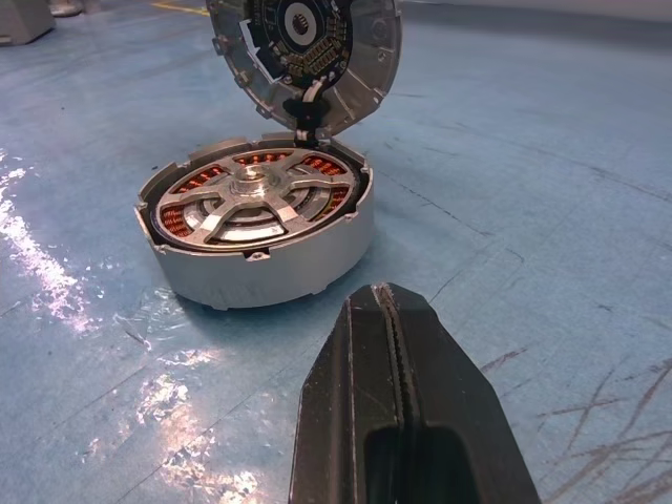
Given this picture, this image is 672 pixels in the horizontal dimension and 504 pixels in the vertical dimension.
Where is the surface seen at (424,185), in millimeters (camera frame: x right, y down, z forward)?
(51, -37, 223)

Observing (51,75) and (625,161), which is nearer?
(625,161)

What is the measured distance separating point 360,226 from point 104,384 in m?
0.104

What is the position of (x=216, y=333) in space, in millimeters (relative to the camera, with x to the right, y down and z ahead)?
(-42, 29, 153)

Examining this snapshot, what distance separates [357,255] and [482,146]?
14.7cm

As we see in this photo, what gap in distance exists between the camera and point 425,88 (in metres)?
0.347

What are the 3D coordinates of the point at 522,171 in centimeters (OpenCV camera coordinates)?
(10.8, -4.7, 23.4)

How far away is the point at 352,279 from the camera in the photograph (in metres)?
0.170

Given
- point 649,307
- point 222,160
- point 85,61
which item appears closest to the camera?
point 649,307

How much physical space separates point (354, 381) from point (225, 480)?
71 millimetres

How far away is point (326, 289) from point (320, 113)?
84mm

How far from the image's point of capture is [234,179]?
17.4 cm

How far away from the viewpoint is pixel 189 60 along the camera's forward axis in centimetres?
46.6

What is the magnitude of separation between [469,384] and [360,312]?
0.080 ft

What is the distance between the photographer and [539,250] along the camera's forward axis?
18.0cm

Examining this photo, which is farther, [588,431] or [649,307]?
[649,307]

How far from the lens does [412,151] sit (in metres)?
0.257

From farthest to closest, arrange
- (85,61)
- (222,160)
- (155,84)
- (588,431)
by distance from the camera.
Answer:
1. (85,61)
2. (155,84)
3. (222,160)
4. (588,431)

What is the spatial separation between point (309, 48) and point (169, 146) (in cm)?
14.9

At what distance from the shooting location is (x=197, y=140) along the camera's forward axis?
0.294 metres

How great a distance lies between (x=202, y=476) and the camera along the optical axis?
114 millimetres

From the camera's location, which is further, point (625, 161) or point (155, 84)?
point (155, 84)

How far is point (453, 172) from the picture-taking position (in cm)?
23.4
